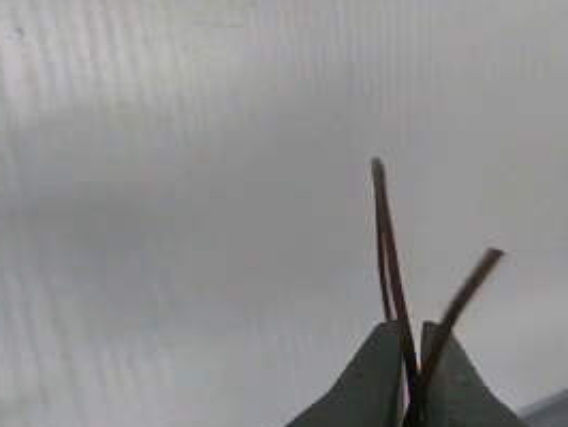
Between point (x=438, y=220) and point (x=11, y=342), the one that comes first in depth is point (x=11, y=342).
Between point (x=43, y=150) and point (x=549, y=223), the one that comes first in depth is point (x=43, y=150).
Between point (x=370, y=364) and point (x=524, y=317), the one that comes first in depth is point (x=370, y=364).
Measured from the camera, point (x=436, y=67) is 30.3 centimetres away.
